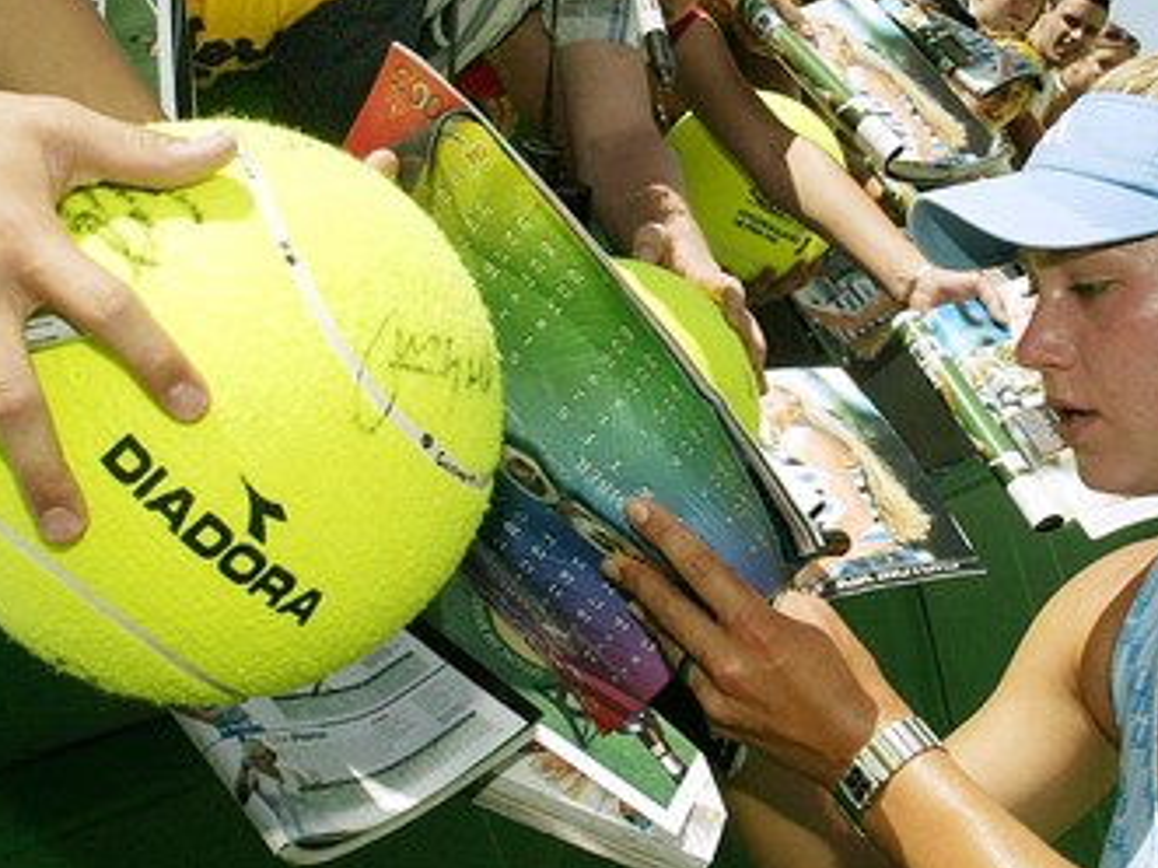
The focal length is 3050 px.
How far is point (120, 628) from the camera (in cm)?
112.1
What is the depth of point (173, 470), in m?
1.081
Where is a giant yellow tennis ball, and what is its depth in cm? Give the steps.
Location: (274, 446)
Endpoints: (64, 670), (421, 215)
Size in pixels = √((421 − 64)² + (670 − 215)²) = 578 px
Real size ≈ 21.2 cm
Distance = focal length × real size / size in pixels = 3050 × 21.2 / 578 = 111.9 cm
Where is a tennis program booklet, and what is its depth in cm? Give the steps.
Location: (540, 540)
Endpoints: (498, 134), (526, 820)
Size in pixels = √((526 − 498)² + (820 − 134)²) = 687 px
Real size ≈ 30.3 cm
Distance = focal length × real size / size in pixels = 3050 × 30.3 / 687 = 134.5 cm
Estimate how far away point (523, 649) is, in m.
1.360
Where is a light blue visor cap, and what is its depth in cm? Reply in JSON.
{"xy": [1142, 190], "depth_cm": 160.1}
